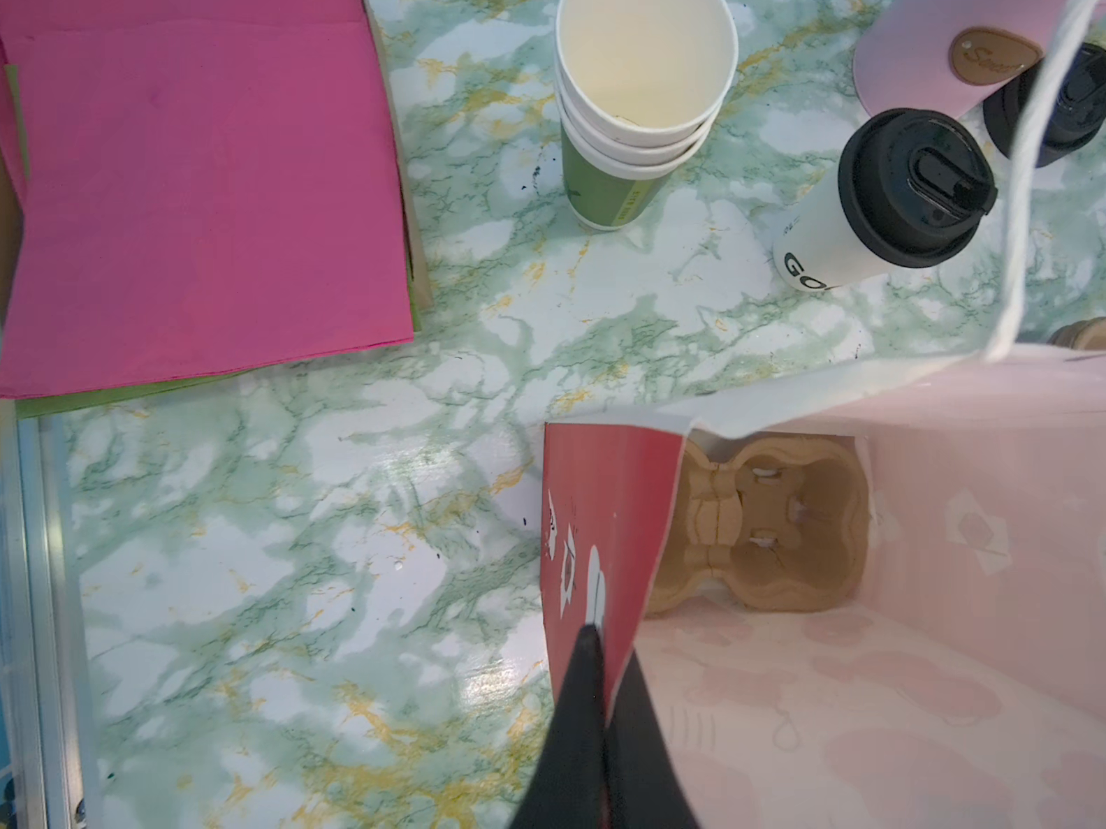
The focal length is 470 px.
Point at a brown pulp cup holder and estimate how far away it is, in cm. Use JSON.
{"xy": [768, 530], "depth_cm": 32.0}
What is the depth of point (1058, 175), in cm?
42.9
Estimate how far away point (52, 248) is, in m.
0.252
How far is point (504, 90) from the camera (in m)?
0.357
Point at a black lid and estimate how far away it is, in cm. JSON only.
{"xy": [917, 181], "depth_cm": 25.9}
